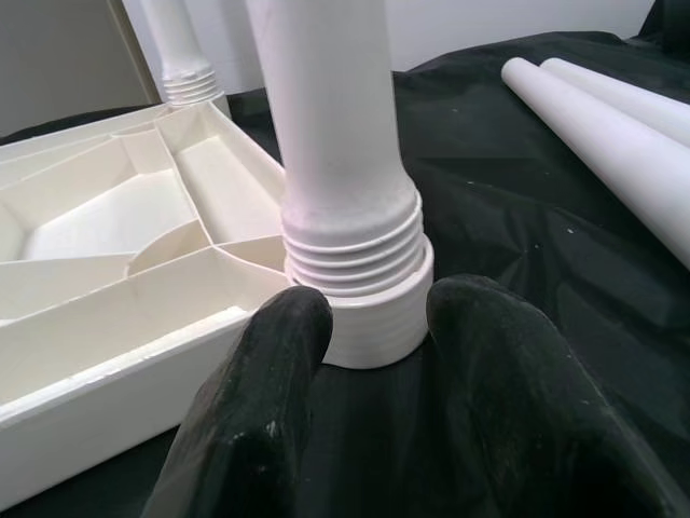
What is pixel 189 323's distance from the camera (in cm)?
17.8

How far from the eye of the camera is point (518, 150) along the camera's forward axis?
0.304m

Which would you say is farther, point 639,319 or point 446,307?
point 639,319

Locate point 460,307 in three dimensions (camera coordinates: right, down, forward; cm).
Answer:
(2.2, 1.0, 8.3)

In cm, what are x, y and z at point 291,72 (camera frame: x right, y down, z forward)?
(-1.3, -4.6, 11.0)

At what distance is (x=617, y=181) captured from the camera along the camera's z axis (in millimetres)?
222

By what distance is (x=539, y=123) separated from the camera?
34.5 cm

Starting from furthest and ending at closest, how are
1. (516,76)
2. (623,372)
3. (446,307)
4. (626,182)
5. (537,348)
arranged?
(516,76) → (626,182) → (623,372) → (446,307) → (537,348)

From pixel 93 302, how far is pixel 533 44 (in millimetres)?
472

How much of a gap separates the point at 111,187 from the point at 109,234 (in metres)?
0.064

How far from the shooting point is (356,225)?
12.9cm

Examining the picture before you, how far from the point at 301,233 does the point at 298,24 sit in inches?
2.25

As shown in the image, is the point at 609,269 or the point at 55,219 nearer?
the point at 609,269

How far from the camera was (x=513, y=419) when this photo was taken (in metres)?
0.063

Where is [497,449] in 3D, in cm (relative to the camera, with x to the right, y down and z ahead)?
(2.4, 3.0, 6.7)

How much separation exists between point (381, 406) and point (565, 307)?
9.1cm

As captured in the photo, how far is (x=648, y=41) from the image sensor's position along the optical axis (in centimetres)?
46.0

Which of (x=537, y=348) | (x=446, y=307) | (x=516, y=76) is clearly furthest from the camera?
(x=516, y=76)

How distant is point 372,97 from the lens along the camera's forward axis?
116 millimetres

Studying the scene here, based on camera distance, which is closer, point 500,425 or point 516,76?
point 500,425

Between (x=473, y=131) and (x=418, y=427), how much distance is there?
0.888 ft

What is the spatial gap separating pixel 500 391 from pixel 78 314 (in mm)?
154

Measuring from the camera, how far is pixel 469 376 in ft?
0.253
